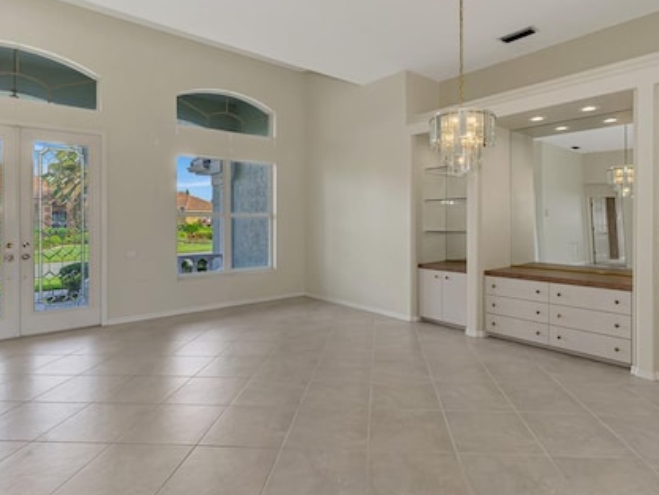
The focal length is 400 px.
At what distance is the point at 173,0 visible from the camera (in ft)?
12.3

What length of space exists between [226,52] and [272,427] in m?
5.99

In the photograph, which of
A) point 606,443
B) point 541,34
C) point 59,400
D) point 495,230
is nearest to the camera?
point 606,443

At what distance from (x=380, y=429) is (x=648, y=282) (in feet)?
9.27

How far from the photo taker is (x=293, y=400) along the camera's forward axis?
11.0ft

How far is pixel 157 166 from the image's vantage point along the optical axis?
6146 millimetres

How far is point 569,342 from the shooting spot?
4.24 m

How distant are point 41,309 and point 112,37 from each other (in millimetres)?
3788

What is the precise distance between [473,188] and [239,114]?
14.1 feet

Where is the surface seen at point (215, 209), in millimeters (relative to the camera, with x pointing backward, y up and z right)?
(-6901, 671, -1900)

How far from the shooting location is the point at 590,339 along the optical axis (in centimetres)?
408

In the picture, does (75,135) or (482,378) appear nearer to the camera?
(482,378)

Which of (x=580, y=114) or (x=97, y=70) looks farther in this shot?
(x=97, y=70)

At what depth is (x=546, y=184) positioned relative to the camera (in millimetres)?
5101

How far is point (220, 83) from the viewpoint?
665 cm

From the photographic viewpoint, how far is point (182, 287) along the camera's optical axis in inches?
257

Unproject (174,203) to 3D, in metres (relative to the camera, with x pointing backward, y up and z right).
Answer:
(-6.35, 0.71, -2.37)

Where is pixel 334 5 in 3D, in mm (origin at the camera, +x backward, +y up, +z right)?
(-3753, 2365, 53)

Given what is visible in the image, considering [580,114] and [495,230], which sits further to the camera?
[495,230]

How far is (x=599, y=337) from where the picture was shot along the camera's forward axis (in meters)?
4.01

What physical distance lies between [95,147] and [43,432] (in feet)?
13.0

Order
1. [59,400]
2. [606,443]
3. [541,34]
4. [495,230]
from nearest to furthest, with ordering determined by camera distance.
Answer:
[606,443]
[59,400]
[541,34]
[495,230]

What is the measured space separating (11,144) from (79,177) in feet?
2.61
